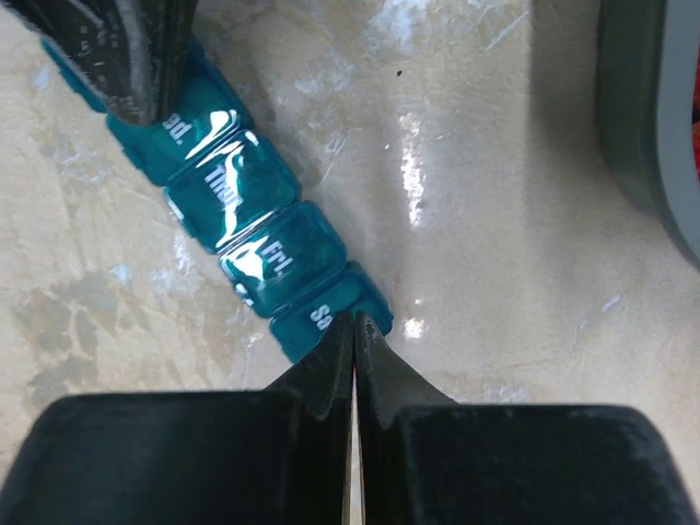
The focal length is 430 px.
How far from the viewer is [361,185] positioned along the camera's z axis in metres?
0.163

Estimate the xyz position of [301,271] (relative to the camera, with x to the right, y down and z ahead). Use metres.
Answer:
(-0.020, 0.001, 0.148)

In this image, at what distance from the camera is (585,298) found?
17.5 cm

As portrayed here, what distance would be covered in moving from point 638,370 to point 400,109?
0.148 meters

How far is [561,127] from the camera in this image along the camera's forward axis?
15.7 cm

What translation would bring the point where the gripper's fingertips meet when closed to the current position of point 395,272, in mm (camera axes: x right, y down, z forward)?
(16, -16, 23)

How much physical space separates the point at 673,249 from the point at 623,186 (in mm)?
43

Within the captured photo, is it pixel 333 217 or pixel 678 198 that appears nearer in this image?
pixel 678 198

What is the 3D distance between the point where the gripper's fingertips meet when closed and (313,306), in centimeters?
1.5

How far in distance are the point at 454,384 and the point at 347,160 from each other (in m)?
0.104

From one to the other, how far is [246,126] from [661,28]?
0.374ft

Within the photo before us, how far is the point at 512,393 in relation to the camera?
18.6 cm

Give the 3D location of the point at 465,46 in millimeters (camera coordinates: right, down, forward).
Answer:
(38, -78, 150)

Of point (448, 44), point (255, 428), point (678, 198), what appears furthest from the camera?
point (448, 44)

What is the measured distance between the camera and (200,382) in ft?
0.610

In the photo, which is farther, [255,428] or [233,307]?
[233,307]

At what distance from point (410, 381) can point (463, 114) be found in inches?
4.28

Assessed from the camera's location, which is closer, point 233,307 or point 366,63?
point 366,63

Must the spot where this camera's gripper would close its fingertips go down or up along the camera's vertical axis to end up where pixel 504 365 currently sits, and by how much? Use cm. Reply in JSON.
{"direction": "down", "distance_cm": 2.3}

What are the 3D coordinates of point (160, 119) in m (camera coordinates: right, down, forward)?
(-0.059, -0.045, 0.128)

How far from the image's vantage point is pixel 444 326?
0.585ft

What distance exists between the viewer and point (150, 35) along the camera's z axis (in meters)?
0.094

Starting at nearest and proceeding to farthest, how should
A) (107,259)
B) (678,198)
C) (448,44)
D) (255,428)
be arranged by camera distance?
(255,428) → (678,198) → (448,44) → (107,259)

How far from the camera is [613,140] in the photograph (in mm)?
140

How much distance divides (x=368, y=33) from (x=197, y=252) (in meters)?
0.104

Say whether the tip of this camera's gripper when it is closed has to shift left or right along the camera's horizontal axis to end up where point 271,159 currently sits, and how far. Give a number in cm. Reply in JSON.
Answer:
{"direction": "left", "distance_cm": 2.7}

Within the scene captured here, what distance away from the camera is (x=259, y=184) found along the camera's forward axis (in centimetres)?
14.1
